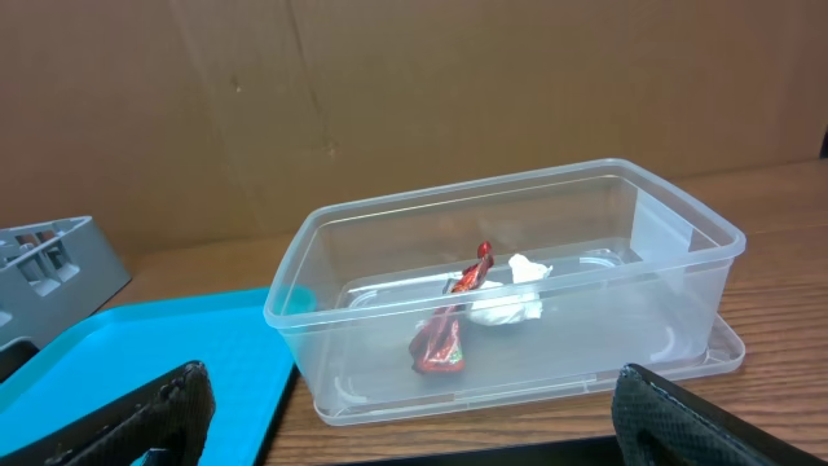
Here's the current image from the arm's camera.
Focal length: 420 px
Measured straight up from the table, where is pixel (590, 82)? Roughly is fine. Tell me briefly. It's 15 centimeters up.
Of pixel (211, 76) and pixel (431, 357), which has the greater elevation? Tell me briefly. It's pixel (211, 76).
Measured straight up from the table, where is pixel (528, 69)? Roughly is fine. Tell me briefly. Its height is 18 centimeters.
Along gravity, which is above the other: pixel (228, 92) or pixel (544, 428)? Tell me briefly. Pixel (228, 92) is higher.
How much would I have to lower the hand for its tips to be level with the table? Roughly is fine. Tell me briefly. The tips are 18 centimeters up.
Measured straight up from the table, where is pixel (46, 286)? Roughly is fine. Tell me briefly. Its height is 6 centimeters.
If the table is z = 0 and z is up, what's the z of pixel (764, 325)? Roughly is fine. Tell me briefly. It's 0 centimeters up.
